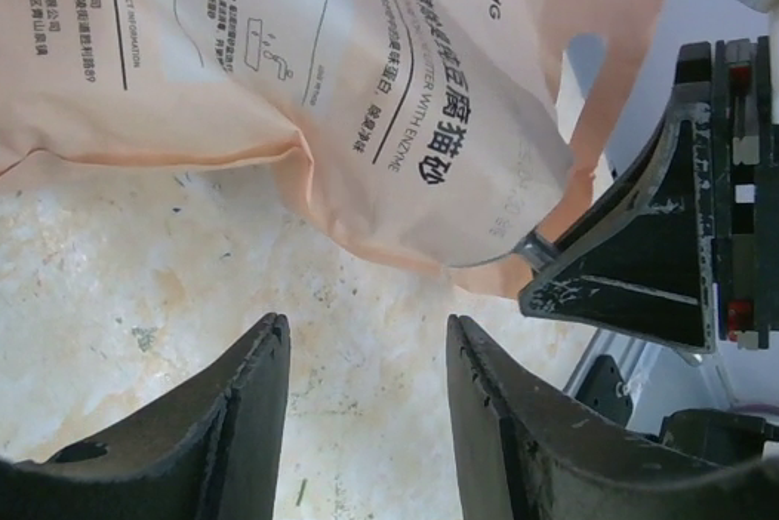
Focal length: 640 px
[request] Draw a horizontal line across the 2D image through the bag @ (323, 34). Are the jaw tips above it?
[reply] No.
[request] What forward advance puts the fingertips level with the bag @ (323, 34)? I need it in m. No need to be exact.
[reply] Roughly 0.11 m ahead of the tips.
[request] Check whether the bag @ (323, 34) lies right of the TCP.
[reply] no
